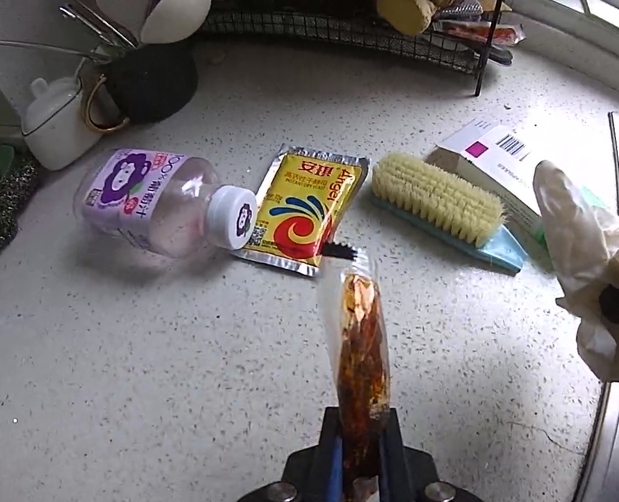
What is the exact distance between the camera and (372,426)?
0.308 feet

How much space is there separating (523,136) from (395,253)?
0.17 metres

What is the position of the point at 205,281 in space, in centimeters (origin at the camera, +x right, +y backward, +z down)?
(-6.7, -23.8, 1.8)

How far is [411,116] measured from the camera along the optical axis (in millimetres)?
290

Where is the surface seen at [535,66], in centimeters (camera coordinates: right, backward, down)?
(23.2, -32.6, -21.4)

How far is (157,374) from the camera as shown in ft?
0.70

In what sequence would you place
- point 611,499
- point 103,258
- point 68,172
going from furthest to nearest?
point 68,172 > point 103,258 > point 611,499

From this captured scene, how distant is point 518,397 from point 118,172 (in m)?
0.29

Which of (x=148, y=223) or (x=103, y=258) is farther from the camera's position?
(x=103, y=258)

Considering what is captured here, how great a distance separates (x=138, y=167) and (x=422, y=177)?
7.20 inches

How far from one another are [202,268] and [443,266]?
15.4cm

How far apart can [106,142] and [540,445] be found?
0.42 meters

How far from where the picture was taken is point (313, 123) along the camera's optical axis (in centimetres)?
29.5

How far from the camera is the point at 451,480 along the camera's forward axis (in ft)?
0.55

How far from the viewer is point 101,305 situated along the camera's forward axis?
0.24 m

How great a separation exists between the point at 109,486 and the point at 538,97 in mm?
474

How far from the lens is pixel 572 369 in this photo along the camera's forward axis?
18.6cm

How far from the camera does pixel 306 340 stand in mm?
214

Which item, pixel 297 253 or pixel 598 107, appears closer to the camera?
pixel 297 253

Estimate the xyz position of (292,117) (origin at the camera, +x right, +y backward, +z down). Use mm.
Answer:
(-16, -300, -110)

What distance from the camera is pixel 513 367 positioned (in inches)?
7.58

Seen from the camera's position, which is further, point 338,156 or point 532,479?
point 338,156

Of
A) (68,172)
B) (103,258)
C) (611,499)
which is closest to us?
(611,499)
